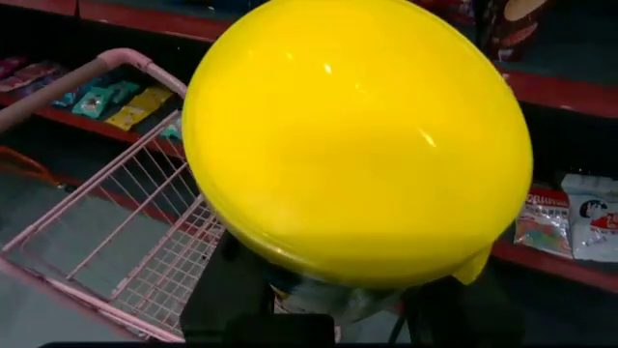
The spot at (8, 122) is at a depth of 46.1cm.
The range from the camera to the spot at (55, 309) is 113.9cm.
Checking the spot at (566, 232) against the spot at (533, 57), the farther from the camera turns out to be the spot at (566, 232).
The nearer to the camera, of the spot at (116, 151) and the spot at (546, 72), is the spot at (546, 72).
The straight-line distance between the spot at (533, 57) and the spot at (566, 232) is 45.8cm.
Measured in 3D, the distance from the spot at (546, 72) to the spot at (8, 122) is 82.2cm.
